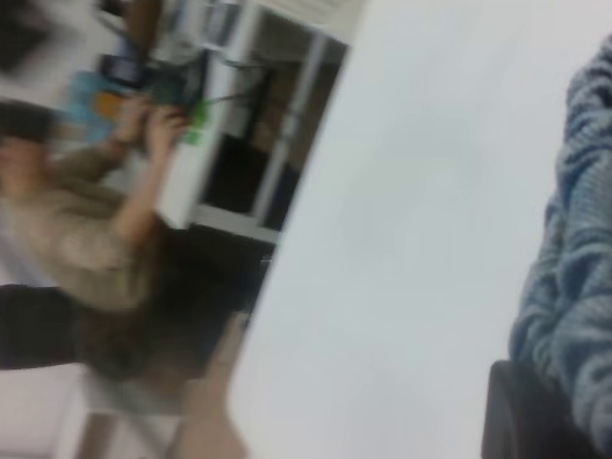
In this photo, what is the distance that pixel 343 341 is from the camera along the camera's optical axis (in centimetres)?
59.3

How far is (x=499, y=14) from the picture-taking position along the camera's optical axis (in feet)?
1.706

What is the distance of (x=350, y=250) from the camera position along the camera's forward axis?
622mm

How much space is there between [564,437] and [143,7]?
2.212 metres

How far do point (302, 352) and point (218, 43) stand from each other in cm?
109.1

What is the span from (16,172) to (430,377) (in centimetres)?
165.2

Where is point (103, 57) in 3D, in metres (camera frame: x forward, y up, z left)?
(2.162, 0.526, 0.617)

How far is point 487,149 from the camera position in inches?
19.40

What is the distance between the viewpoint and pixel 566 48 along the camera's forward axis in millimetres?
450

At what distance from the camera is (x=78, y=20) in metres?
2.543

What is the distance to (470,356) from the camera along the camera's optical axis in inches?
17.97

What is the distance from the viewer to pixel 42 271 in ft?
6.042

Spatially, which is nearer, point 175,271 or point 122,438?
point 175,271

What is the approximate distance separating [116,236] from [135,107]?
1.523ft

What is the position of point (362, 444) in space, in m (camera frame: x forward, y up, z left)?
(0.532, -0.161, -0.042)

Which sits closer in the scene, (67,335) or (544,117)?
(544,117)

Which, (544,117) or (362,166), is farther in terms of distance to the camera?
(362,166)
